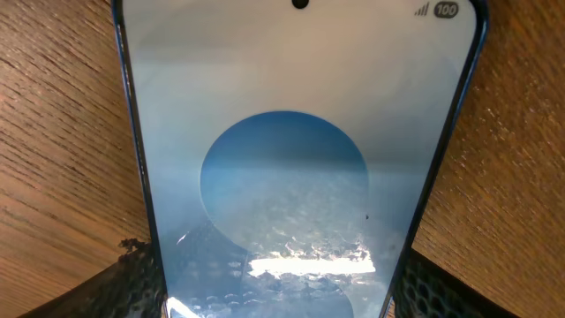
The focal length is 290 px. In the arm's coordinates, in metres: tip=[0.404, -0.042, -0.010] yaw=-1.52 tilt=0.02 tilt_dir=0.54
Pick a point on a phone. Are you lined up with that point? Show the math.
Phone: pixel (295, 95)
Going straight down, the gripper lands at: (280, 260)
Offset right in the picture ≈ 0.003 m
Offset up in the picture ≈ 0.057 m
Picture right, in the arm's axes = (cos(yaw), sin(yaw)) = (cos(-1.52), sin(-1.52)) = (0.051, -0.999)
Picture up, in the arm's axes = (-sin(yaw), cos(yaw)) = (0.999, 0.051)
Move = offset right * picture right + offset up * picture up = 0.003 * (0.051, -0.999) + 0.057 * (0.999, 0.051) = (0.057, 0.000) m
Target = tip + move = (0.404, -0.042) + (0.057, 0.000) = (0.461, -0.042) m
Distance to move = sqrt(0.057^2 + 0.000^2) = 0.057 m
Lined up (within 0.02 m)? 0.057 >= 0.02, so no
